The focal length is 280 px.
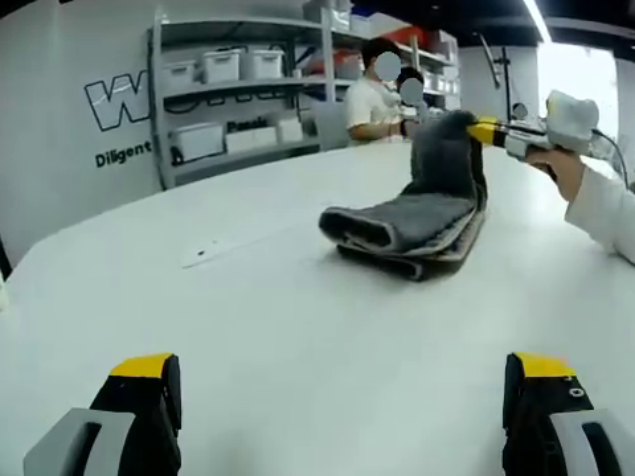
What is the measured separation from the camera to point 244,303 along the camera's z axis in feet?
0.82

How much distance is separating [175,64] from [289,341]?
7.268 ft

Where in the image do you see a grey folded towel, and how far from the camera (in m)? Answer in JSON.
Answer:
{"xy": [408, 224], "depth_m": 0.257}

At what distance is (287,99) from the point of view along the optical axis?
280.5 cm

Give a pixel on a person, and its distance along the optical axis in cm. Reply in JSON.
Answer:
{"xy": [376, 105], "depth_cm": 145.7}

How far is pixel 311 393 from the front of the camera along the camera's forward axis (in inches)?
6.16

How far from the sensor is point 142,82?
5.932 ft

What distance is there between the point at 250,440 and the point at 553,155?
43.2cm

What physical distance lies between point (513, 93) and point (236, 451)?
687.1 cm

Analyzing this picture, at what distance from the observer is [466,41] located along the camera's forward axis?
4.38m

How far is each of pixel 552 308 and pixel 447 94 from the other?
15.400 feet

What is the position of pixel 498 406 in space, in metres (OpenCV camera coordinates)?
(0.105, 0.103, 0.119)

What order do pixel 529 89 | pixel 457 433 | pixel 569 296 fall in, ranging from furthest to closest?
pixel 529 89 > pixel 569 296 > pixel 457 433

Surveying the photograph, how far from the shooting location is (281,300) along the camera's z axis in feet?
0.82

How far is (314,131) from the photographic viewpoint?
286.5 cm

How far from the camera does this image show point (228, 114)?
245.3cm

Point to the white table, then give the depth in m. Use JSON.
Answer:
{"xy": [241, 341], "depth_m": 0.204}

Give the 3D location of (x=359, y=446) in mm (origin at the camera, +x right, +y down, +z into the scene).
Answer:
(20, 112, 118)

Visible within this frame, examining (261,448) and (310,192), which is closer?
(261,448)

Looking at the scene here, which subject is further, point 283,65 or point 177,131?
point 283,65
